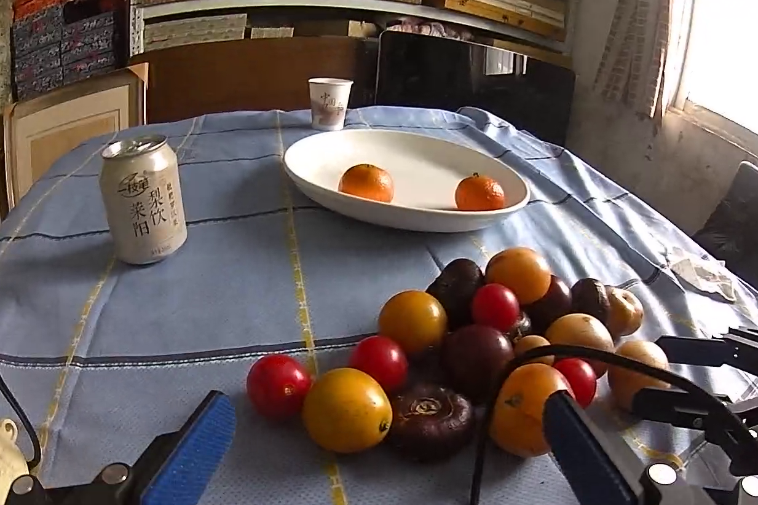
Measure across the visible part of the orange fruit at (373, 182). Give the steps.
Actual size ≈ 4.3 cm
Edges: (343, 175), (393, 187)
Size in pixels = sqrt((393 - 343)^2 + (187 - 175)^2) = 51 px
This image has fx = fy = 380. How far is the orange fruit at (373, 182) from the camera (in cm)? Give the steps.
Depth = focal length * actual size / size in pixels = 380 * 4.3 / 51 = 32.0 cm
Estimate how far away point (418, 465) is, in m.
0.16
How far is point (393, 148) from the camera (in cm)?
47.2
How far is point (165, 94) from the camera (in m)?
1.05
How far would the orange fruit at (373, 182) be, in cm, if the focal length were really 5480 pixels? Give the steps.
Depth = focal length * actual size / size in pixels = 5480 * 4.3 / 51 = 462.0 cm
